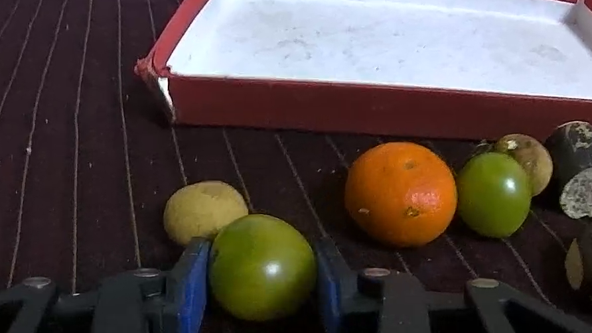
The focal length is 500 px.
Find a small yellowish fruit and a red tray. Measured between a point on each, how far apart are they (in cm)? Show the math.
Small yellowish fruit: at (204, 210), depth ≈ 17.5 cm
Red tray: at (432, 111), depth ≈ 22.8 cm
Offset across the image ≈ 10.9 cm
Depth offset = 22.8 - 17.5 = 5.3 cm
Straight-line distance = sqrt(offset across the image^2 + depth offset^2) = sqrt(10.9^2 + 5.3^2) = 12.1 cm
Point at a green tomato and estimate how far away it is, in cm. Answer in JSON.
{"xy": [263, 266], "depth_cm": 13.3}
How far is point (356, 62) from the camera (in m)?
0.305
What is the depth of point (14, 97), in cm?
27.6
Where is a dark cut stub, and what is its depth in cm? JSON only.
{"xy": [585, 178], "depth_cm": 18.4}
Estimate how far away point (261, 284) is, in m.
0.131
